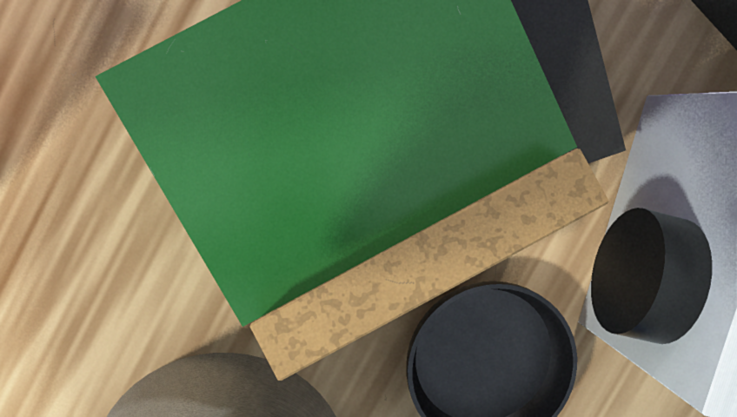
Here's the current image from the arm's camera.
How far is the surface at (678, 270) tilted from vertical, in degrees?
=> 75
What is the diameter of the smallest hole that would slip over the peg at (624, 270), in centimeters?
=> 3.7
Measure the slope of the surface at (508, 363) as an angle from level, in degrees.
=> 0
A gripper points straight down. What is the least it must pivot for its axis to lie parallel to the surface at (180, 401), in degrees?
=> 0
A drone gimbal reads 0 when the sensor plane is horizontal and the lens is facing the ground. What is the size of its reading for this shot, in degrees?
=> 11
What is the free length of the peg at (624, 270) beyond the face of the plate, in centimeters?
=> 1.4
